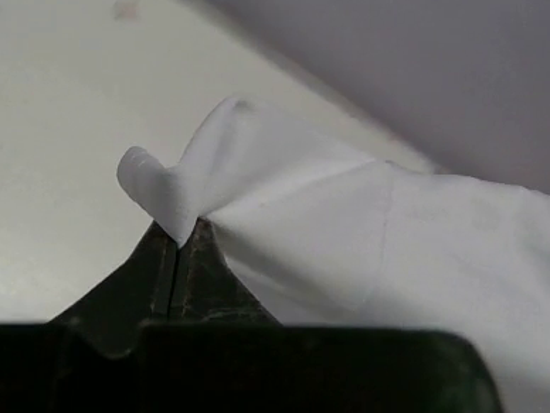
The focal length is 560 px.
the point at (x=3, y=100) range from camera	42 centimeters
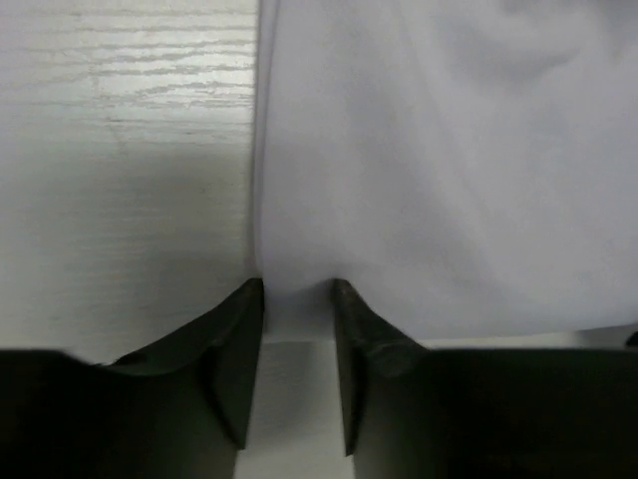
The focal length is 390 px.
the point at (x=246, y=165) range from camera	14 centimeters
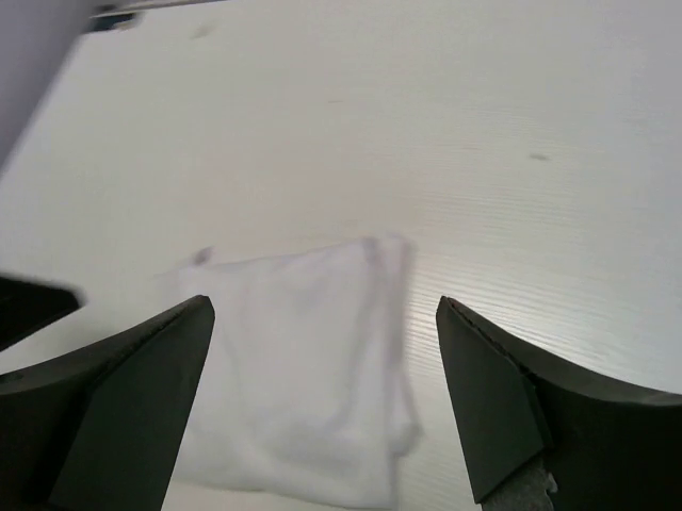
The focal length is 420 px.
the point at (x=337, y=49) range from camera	46 centimeters
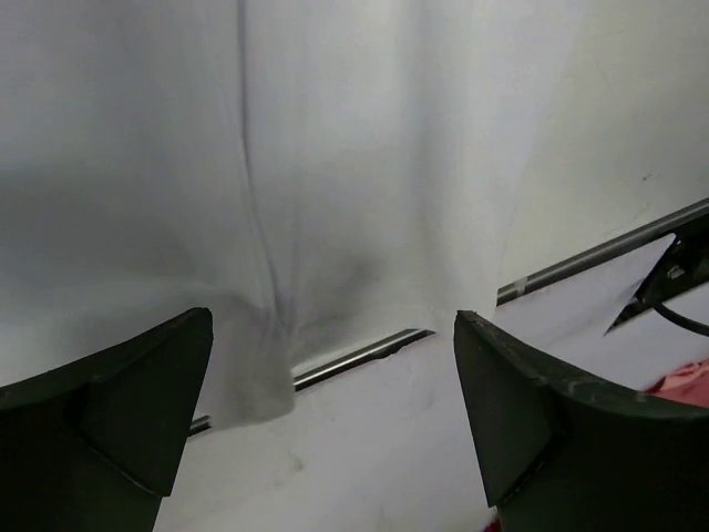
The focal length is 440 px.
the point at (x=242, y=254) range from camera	16 centimeters
